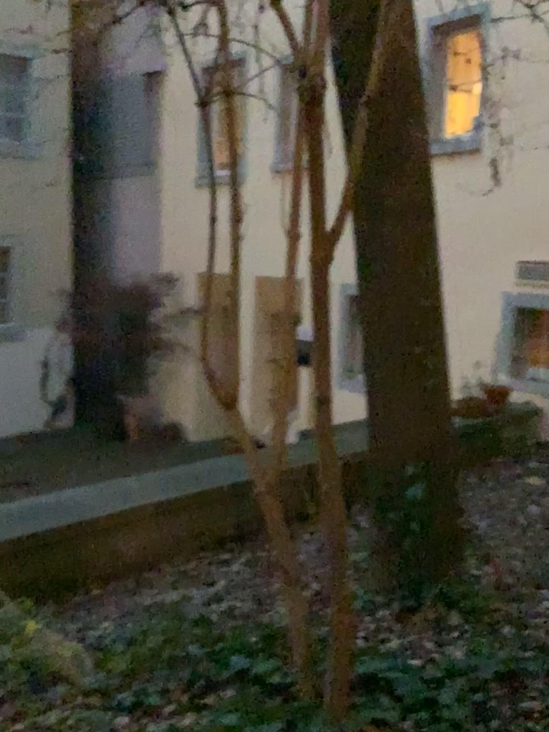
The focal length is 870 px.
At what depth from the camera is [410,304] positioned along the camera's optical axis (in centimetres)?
349

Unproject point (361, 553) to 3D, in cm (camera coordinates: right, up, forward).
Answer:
(35, -76, 351)

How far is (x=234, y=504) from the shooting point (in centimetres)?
476

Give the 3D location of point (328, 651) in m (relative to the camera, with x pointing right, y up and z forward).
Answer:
(0.16, -0.86, 2.62)

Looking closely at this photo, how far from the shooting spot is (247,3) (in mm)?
2550

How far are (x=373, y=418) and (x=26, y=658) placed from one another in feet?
5.30

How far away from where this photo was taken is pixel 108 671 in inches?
120

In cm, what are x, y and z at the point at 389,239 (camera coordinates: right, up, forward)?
(45, 49, 342)

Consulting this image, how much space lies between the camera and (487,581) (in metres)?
3.18

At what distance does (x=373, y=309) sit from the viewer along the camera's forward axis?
3491 mm

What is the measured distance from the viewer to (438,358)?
3.53m

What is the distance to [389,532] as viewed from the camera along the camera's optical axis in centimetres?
356

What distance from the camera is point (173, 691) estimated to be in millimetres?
2845

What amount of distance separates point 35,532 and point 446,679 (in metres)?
2.08
